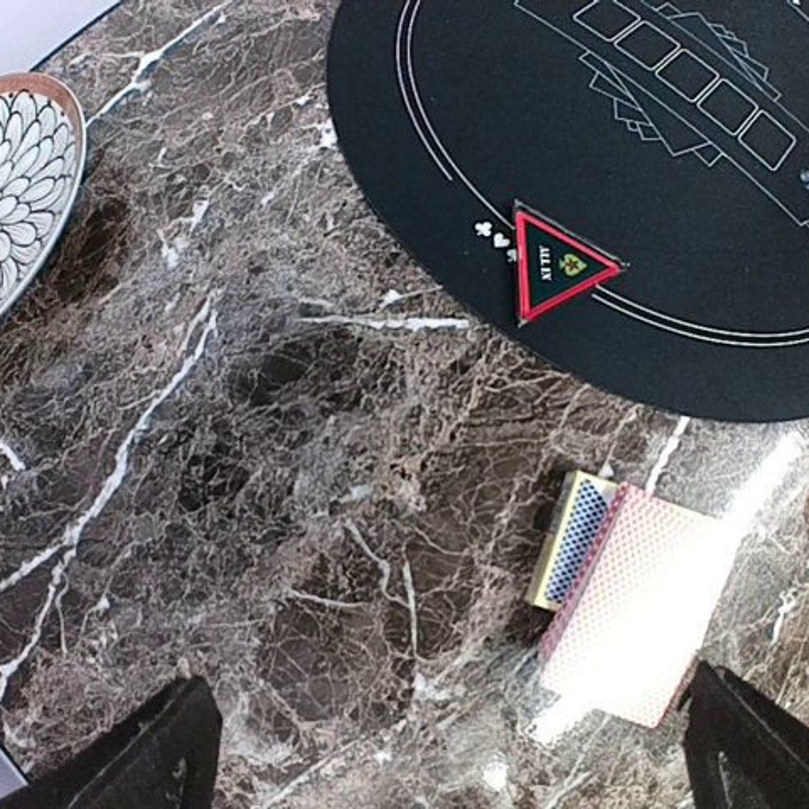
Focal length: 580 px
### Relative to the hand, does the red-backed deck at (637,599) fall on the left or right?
Right

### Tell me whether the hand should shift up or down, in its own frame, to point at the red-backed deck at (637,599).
Down

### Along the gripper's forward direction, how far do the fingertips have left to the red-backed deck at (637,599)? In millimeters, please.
117 mm

